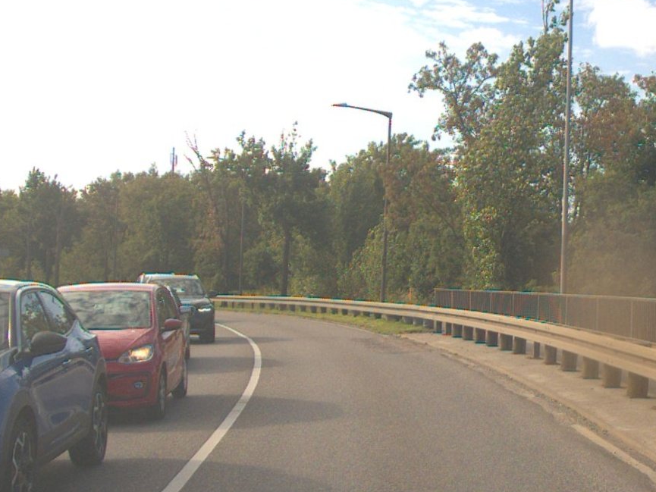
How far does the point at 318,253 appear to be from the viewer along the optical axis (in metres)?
58.0

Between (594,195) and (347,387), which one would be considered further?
(594,195)

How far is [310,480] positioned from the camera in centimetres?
944

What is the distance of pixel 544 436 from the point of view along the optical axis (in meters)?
11.5

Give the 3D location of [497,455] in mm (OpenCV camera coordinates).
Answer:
(1440, 1711, 10338)

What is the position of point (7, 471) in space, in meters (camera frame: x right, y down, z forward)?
(-1.90, 1.29, 7.57)

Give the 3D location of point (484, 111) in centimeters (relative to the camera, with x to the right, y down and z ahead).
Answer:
(597, -491, 4648)

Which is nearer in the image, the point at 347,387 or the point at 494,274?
the point at 347,387

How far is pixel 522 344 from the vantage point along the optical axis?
21.9 meters

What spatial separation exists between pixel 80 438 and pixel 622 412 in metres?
5.63

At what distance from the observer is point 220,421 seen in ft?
43.7

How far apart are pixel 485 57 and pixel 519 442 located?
33.5 m

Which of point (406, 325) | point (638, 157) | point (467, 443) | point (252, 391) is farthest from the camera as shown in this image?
point (638, 157)

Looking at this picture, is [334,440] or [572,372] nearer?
[334,440]

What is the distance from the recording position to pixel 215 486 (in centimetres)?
921

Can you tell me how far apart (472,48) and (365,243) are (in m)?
28.0

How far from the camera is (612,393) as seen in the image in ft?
46.5

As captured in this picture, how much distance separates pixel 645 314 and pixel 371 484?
15594 mm

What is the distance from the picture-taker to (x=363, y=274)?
67050 millimetres

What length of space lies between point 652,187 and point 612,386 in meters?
18.9

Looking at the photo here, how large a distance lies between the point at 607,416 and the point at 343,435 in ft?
8.90

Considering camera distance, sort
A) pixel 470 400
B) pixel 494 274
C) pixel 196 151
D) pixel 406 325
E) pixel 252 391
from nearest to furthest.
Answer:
pixel 470 400
pixel 252 391
pixel 406 325
pixel 494 274
pixel 196 151

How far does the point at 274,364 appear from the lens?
21456 millimetres
